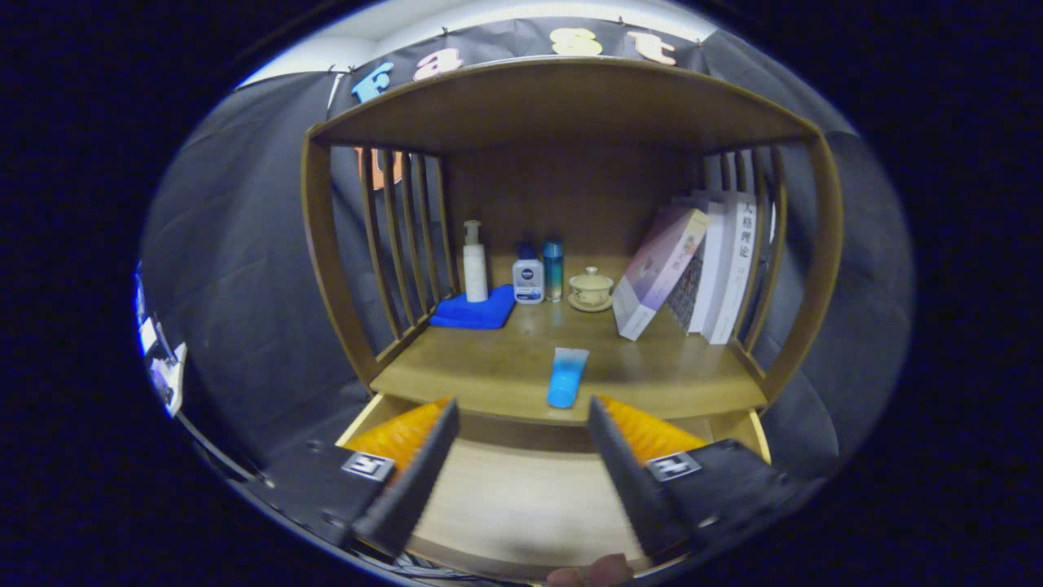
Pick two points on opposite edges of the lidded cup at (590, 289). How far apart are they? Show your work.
Real size ≈ 7.6 cm
Opposite edges: (569, 287), (610, 291)
Size in pixels = sqrt((610 - 569)^2 + (291 - 287)^2) = 41 px
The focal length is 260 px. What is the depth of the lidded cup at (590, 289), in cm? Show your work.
Distance = focal length * real size / size in pixels = 260 * 7.6 / 41 = 48.2 cm
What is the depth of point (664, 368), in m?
0.302
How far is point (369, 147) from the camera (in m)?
0.253
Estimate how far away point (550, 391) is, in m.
0.260
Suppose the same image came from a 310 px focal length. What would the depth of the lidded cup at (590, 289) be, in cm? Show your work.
Distance = focal length * real size / size in pixels = 310 * 7.6 / 41 = 57.5 cm
